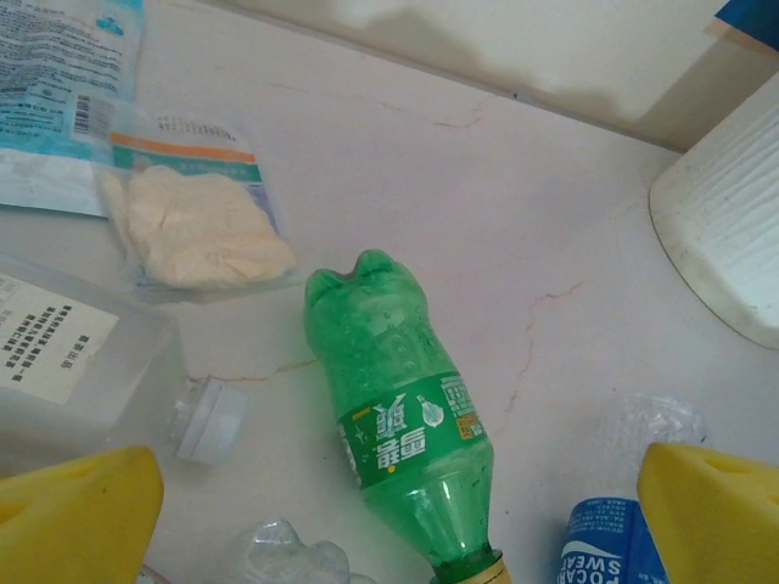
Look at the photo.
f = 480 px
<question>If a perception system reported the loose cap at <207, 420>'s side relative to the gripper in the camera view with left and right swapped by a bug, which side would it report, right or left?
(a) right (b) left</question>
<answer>(a) right</answer>
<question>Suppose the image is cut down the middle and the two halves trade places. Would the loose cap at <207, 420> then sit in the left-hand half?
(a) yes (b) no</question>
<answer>(b) no</answer>
